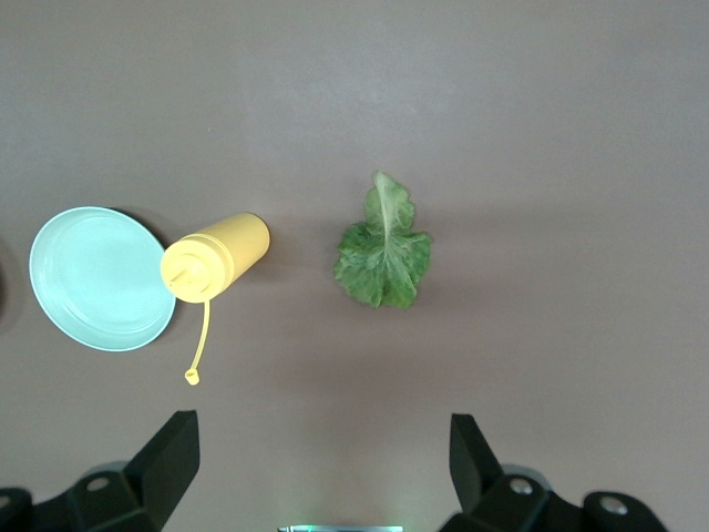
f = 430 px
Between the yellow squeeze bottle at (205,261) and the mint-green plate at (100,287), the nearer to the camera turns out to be the yellow squeeze bottle.
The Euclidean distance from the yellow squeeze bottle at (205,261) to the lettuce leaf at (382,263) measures 9in.
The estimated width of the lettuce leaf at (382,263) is 4in.
